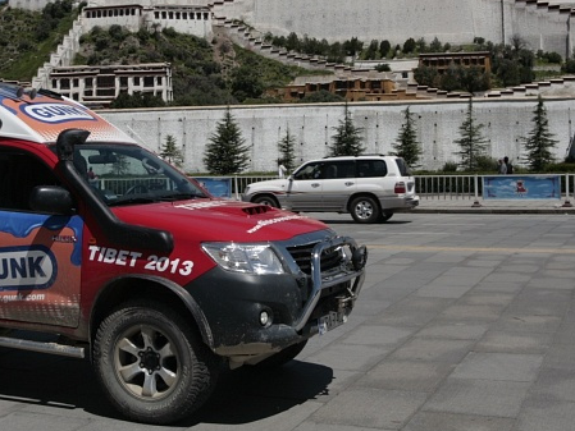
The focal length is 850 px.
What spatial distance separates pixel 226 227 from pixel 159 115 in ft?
184

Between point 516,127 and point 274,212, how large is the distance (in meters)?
54.9

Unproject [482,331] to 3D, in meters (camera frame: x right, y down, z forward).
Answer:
(1.96, 1.17, 8.75)

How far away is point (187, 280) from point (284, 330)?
708 mm

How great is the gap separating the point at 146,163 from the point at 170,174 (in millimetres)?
222

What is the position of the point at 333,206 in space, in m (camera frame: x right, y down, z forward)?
(1.27, -0.26, 23.62)

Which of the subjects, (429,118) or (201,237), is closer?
(201,237)

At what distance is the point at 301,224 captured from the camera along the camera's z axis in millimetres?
6354

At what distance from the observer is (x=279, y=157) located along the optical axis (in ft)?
194

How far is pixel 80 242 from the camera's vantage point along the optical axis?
5.91 metres

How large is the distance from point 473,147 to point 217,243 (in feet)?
179

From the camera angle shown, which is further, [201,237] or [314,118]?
[314,118]

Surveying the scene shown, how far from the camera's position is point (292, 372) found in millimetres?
7175

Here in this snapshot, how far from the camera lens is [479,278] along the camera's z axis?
12.3 meters

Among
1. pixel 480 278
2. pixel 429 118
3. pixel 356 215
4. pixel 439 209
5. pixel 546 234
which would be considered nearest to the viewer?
pixel 480 278

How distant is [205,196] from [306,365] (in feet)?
5.81

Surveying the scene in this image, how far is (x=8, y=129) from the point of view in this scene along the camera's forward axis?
6397 mm

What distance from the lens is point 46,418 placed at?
5923mm

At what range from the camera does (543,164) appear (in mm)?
51027

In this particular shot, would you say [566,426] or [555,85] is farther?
[555,85]

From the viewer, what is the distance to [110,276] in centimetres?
576

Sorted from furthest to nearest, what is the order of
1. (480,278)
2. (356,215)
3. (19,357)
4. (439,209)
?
(439,209)
(356,215)
(480,278)
(19,357)

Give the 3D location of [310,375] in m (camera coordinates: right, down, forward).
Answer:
(0.19, 1.32, 7.11)
